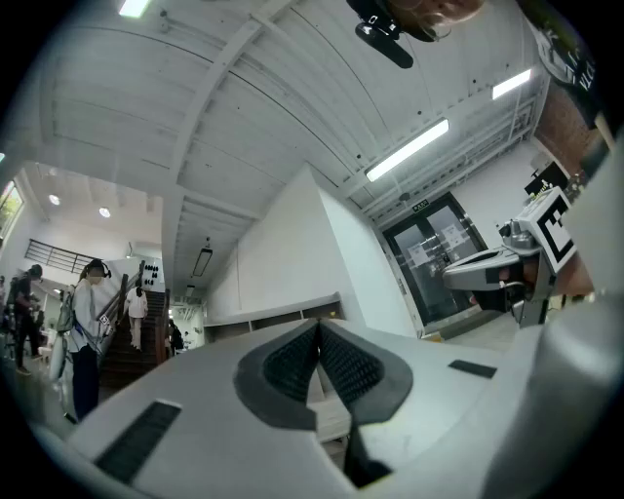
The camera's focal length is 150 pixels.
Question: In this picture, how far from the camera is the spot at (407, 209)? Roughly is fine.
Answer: Estimated at 9 feet.

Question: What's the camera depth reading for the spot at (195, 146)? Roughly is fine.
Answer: I'd estimate 4 feet.

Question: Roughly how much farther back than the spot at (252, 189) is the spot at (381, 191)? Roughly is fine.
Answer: My estimate is 2 feet.

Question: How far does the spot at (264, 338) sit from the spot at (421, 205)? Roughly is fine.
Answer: I'd say 10 feet.

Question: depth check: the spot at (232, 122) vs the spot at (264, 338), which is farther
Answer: My answer is the spot at (232, 122).

